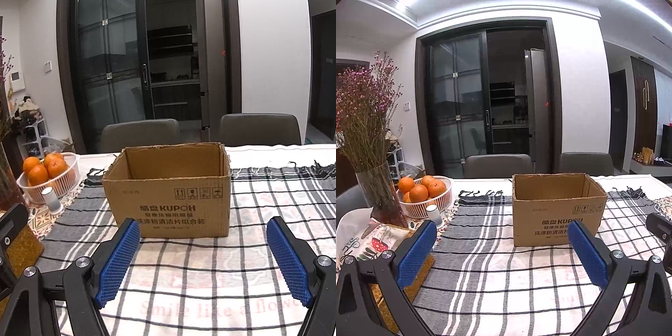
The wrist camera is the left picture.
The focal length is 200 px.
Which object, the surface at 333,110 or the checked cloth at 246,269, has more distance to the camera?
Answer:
I think the surface at 333,110.
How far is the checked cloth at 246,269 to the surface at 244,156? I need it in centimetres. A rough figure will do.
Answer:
Approximately 46 centimetres.
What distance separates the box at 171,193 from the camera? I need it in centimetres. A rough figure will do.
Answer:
The depth is 35 centimetres.
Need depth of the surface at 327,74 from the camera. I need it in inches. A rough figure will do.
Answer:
Looks like 87 inches.
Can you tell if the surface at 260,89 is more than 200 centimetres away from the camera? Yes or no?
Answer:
no
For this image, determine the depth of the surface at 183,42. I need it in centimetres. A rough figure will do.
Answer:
The camera is 308 centimetres from the surface at 183,42.
